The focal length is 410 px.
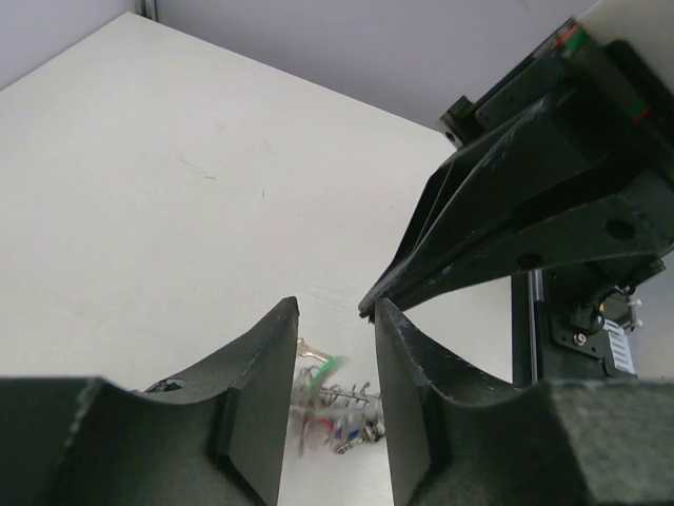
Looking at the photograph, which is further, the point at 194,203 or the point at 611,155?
the point at 194,203

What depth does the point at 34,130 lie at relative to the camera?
19.64 inches

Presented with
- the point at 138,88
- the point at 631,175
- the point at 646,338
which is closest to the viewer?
the point at 631,175

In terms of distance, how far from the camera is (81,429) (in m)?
0.033

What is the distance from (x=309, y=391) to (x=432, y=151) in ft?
1.484

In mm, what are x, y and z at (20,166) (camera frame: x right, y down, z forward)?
(-362, -106, 464)

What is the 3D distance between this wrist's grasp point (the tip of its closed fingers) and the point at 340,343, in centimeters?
29.2

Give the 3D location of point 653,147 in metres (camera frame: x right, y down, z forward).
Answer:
(0.082, -0.029, 0.106)

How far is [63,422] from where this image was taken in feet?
0.103

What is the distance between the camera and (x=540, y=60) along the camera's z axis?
115 millimetres

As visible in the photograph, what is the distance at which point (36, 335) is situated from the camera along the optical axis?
0.362 meters

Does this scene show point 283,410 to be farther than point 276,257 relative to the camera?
No

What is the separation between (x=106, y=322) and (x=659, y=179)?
417mm

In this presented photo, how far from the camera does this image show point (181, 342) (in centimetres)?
39.1

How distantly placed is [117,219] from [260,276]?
0.558ft

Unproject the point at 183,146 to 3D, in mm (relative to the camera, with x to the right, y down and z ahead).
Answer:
(-206, -150, 544)

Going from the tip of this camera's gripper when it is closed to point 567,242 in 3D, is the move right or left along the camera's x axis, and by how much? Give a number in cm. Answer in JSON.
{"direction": "right", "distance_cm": 7.5}

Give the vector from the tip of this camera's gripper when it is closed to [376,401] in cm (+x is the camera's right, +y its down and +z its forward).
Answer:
(3.8, 12.1, 25.5)

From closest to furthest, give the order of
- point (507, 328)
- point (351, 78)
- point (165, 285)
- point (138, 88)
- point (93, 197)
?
1. point (165, 285)
2. point (93, 197)
3. point (507, 328)
4. point (138, 88)
5. point (351, 78)

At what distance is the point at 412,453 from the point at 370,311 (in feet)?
0.376

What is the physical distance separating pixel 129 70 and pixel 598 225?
2.233ft

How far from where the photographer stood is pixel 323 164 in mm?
589

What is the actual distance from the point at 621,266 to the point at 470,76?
1.305 ft

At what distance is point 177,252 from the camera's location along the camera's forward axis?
0.447 m

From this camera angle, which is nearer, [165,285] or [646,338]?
[165,285]

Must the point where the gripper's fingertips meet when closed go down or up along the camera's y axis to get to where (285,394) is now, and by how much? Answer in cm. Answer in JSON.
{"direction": "down", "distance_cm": 2.3}

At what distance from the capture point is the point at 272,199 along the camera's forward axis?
526mm
